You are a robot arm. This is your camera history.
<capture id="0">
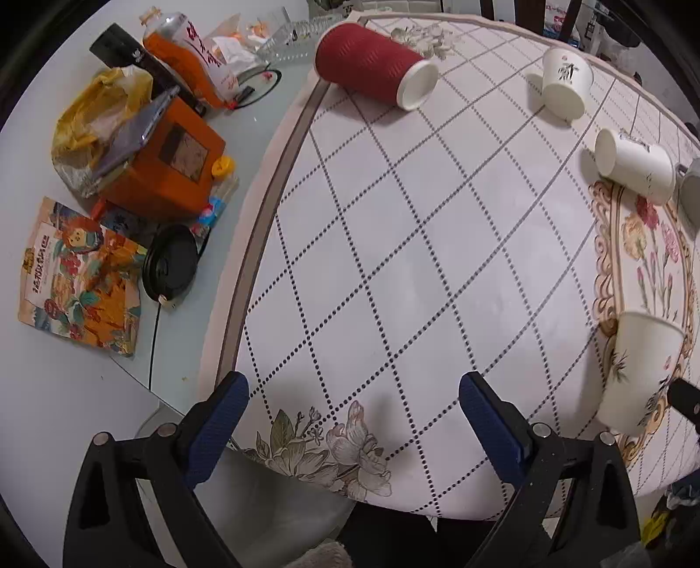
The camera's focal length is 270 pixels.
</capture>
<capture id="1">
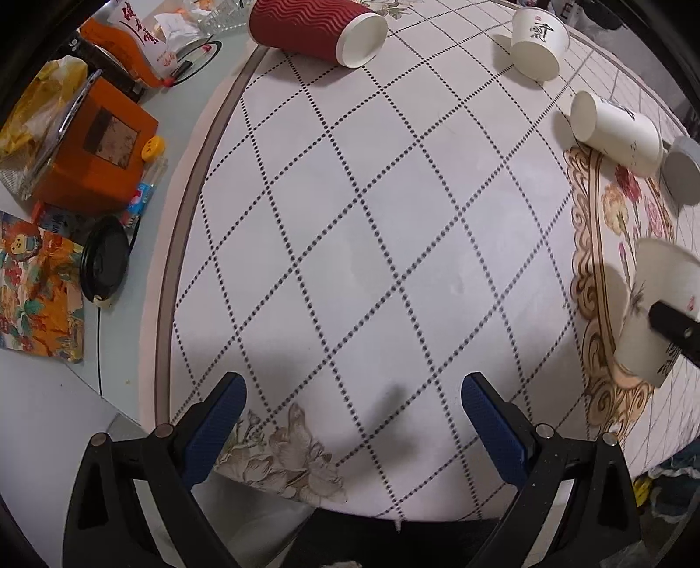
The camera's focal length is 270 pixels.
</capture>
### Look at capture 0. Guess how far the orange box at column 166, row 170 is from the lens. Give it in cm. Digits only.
20.2

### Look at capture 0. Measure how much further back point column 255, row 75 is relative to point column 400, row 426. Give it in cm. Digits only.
12.6

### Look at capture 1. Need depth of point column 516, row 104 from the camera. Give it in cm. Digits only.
15.9

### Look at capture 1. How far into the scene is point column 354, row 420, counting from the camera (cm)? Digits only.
16.2

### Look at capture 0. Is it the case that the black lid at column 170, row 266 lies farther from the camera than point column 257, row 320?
yes

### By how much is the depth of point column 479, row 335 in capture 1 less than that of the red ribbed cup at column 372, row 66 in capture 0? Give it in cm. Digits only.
2.4

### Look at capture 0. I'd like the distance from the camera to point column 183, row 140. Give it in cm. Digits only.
21.3

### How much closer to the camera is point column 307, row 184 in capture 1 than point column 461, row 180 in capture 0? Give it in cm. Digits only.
2.7

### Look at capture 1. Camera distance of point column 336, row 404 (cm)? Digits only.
16.4

